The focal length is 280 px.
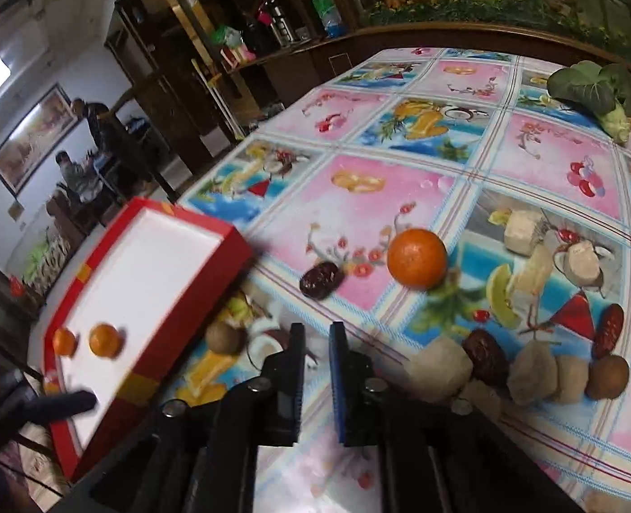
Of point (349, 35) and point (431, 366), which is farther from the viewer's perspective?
point (349, 35)

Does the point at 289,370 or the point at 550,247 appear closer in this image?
the point at 289,370

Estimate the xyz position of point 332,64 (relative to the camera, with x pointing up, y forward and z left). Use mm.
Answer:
(996, 1182, -89)

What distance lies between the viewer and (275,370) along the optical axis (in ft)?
0.290

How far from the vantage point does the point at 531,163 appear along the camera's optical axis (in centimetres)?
17.1

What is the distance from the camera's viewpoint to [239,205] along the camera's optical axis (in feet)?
0.901

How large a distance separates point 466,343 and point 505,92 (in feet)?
1.128

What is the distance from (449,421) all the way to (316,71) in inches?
60.22

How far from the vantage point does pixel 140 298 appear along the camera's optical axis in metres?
0.226

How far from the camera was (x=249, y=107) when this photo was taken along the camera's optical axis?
6.331ft

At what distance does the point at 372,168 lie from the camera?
23.5 centimetres

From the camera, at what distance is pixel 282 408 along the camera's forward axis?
0.074 metres

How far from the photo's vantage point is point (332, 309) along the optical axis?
16.6cm

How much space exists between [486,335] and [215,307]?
18.3cm

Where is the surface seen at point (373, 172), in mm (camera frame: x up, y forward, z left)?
(74, 231, -50)

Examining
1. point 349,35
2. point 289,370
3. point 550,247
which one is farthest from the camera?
point 349,35

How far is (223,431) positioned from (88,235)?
4.475 metres

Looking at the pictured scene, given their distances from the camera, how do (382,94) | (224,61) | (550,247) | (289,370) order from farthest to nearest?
(224,61) → (382,94) → (550,247) → (289,370)

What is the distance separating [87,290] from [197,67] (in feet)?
6.208

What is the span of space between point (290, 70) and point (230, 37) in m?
0.603

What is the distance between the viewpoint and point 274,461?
116 mm

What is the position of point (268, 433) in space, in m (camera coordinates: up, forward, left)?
(-0.051, 0.067, 0.013)

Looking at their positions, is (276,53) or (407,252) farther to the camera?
(276,53)
